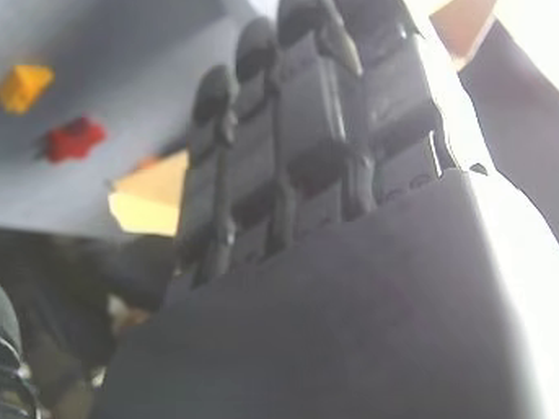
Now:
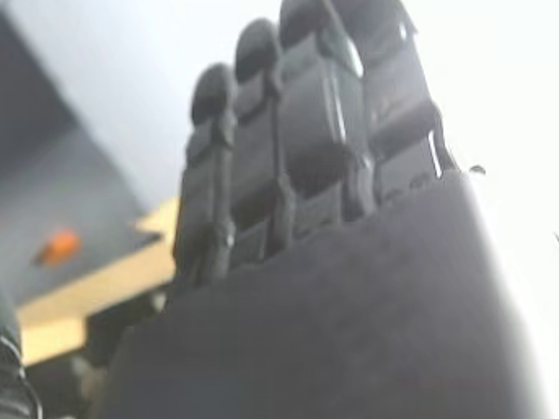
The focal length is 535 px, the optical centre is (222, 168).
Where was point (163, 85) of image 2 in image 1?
out of view
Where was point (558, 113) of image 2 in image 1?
out of view
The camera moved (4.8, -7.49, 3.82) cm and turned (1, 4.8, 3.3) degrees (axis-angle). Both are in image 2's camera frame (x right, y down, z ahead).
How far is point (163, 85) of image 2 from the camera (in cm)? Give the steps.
Same point in image 1: out of view, so can't triangulate
Estimated depth ≈ 27.1 cm
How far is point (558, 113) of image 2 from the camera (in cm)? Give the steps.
Same point in image 1: out of view, so can't triangulate
Estimated depth ≈ 45.2 cm
